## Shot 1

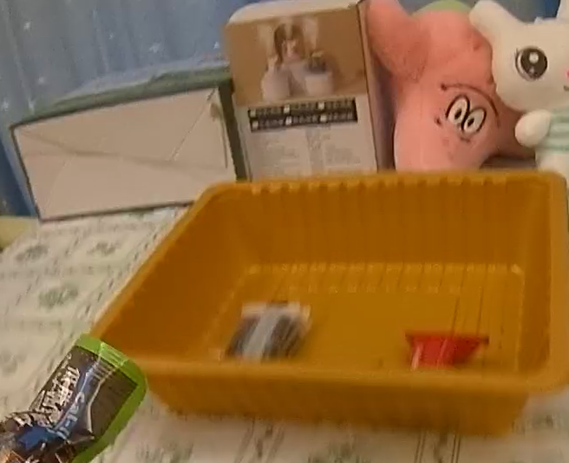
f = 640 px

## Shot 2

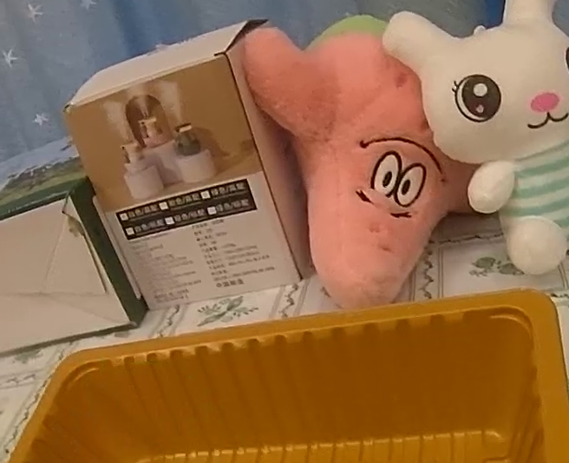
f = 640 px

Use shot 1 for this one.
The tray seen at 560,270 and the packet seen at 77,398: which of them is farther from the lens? The tray is further.
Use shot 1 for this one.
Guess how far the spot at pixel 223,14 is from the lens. Approximately 0.962 metres.
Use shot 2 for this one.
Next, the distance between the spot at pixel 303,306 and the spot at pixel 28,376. Approximately 0.238 metres.
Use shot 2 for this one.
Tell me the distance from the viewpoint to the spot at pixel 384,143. Maybe 0.427 metres.
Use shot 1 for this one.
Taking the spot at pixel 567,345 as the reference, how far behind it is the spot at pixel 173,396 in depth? Estimated 0.096 metres.
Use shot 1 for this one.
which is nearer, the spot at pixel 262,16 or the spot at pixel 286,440 The spot at pixel 286,440, it seems.
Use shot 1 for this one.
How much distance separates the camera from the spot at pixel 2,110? Maybe 1.344 metres.
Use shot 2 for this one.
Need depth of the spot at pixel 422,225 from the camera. Close to 0.424 metres.
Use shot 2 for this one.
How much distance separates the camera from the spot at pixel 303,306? The camera is 0.446 metres from the spot at pixel 303,306.
